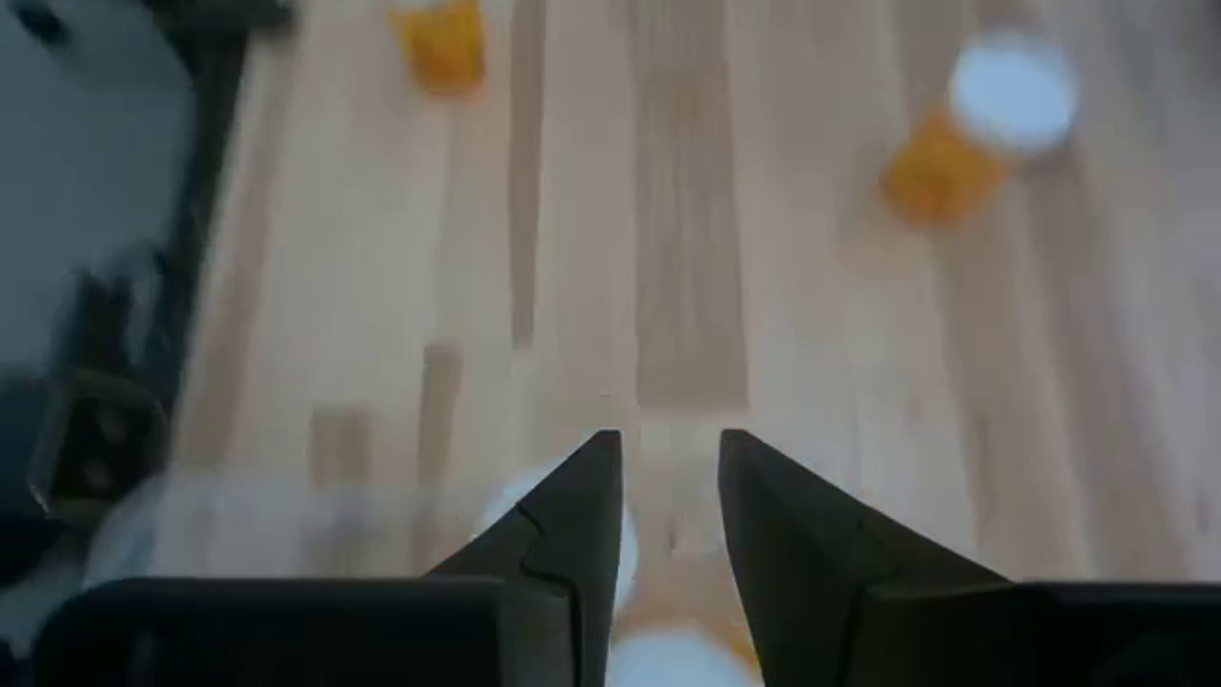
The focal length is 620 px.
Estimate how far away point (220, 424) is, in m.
0.244
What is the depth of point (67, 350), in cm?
21.0
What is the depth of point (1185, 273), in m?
0.277
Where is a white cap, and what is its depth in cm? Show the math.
Pixel: (1015, 94)
Endpoints: (954, 71), (1075, 112)
Span in the image = √((1075 − 954)² + (112 − 71)²) = 128 px
Physical span ≈ 4.5 cm
Distance from the camera = focal length × physical span ÷ span in the image = 620 × 4.5 ÷ 128 = 21.8 cm
